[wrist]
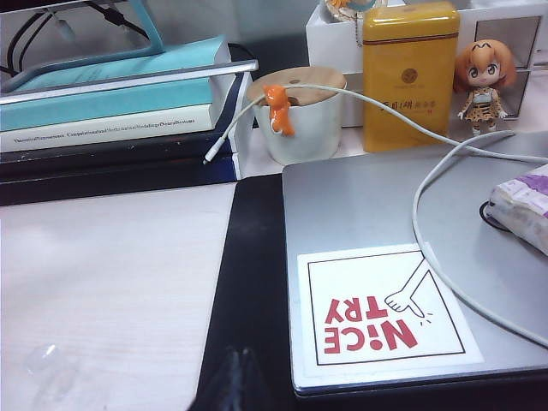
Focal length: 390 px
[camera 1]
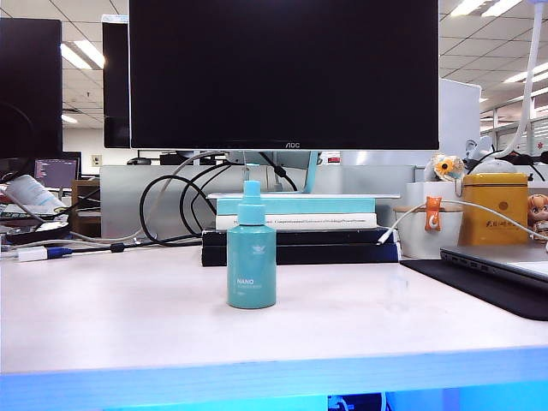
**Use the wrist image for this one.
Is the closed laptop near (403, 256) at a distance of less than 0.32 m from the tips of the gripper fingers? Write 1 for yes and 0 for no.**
1

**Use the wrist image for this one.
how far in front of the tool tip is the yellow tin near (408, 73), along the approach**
0.323 m

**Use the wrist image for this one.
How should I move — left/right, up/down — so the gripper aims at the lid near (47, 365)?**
left: 0.147 m, down: 0.145 m

